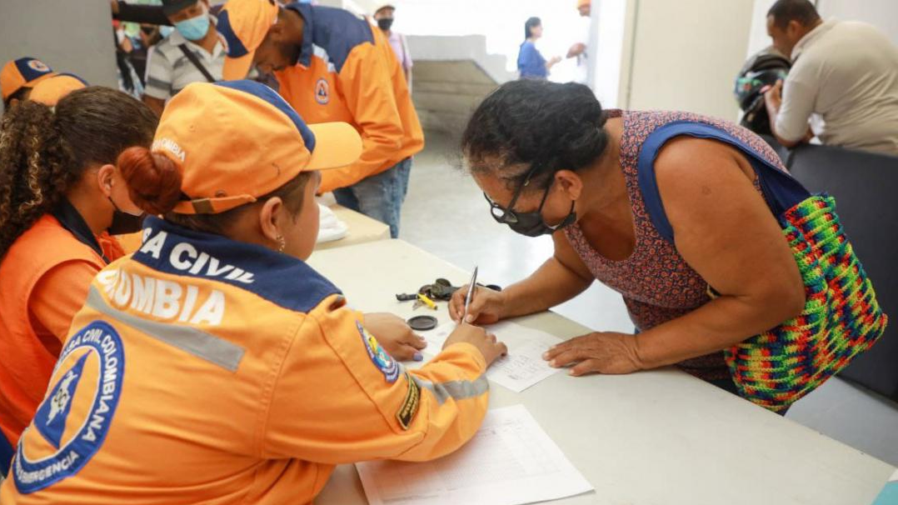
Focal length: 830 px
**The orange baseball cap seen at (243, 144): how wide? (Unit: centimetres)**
15 cm

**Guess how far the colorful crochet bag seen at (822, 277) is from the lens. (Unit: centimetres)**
121 cm

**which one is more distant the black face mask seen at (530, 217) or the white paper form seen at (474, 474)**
the black face mask

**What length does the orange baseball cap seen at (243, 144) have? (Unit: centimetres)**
25 cm

